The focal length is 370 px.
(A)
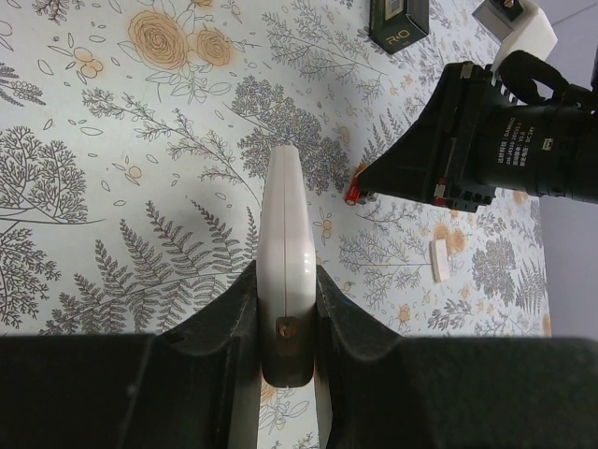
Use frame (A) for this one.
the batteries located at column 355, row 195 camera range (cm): 34
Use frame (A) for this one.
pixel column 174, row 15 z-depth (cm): 25
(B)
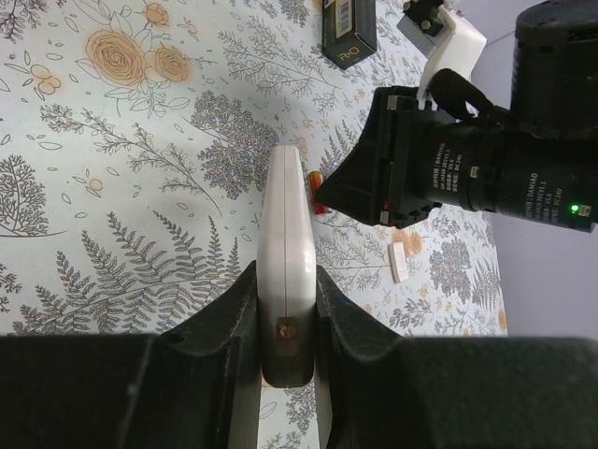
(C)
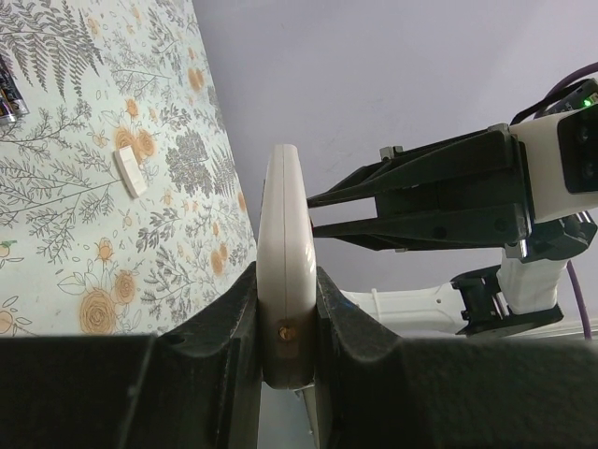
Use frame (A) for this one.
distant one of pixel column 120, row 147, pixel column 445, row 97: pixel column 445, row 97
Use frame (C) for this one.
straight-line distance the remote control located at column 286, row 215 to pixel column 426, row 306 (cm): 46
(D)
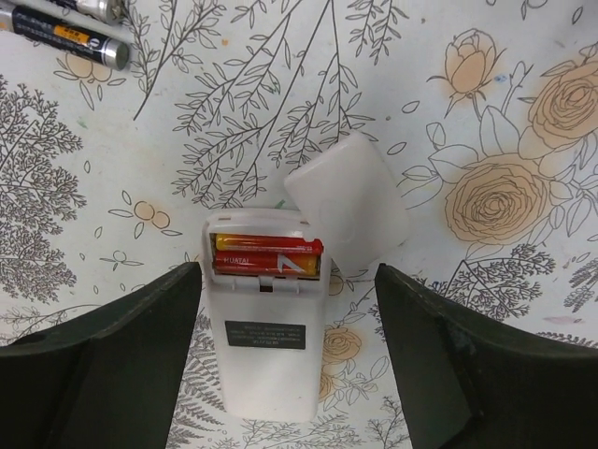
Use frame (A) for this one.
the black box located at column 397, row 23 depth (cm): 37
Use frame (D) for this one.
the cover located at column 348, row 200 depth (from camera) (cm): 14
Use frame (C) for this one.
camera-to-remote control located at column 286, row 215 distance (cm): 11
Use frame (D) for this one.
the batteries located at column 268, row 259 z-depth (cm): 15
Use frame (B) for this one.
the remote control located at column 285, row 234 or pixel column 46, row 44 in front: remote control located at column 285, row 234
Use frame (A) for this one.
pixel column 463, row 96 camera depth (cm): 25
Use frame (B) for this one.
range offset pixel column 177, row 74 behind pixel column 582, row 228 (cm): 8
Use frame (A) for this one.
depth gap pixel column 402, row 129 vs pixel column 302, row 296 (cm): 31
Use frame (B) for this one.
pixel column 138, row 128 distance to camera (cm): 25
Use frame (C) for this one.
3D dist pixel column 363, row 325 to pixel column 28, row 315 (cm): 23
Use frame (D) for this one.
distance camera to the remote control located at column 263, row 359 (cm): 18
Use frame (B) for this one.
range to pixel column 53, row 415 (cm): 3
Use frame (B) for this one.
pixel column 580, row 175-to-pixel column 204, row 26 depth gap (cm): 12
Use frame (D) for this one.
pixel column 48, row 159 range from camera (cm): 15
